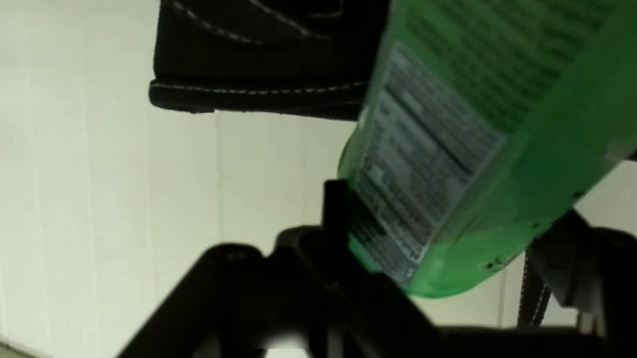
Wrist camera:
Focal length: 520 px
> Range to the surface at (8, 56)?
It's roughly 55.6 cm from the lens.
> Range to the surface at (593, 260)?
It's roughly 11.5 cm from the lens.
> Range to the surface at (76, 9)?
It's roughly 50.5 cm from the lens.
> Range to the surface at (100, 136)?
It's roughly 51.5 cm from the lens.
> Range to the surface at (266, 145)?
It's roughly 43.0 cm from the lens.
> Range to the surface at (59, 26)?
It's roughly 51.8 cm from the lens.
